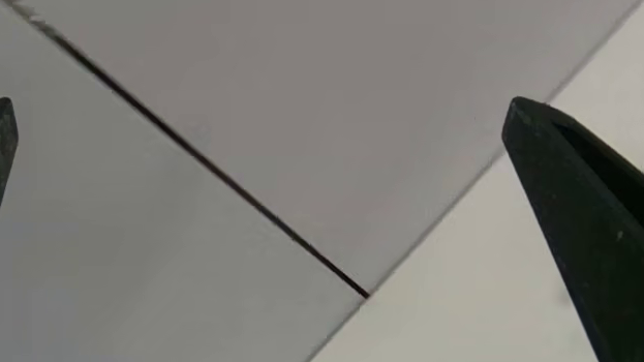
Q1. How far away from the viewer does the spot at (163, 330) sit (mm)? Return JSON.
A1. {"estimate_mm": 353}

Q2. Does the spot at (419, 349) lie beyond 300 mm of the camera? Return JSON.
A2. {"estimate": true}

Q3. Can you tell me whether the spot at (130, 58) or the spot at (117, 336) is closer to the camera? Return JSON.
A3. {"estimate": "spot at (130, 58)"}

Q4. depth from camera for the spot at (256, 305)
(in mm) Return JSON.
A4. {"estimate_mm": 394}

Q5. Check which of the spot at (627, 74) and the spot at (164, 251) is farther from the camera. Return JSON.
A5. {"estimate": "spot at (627, 74)"}

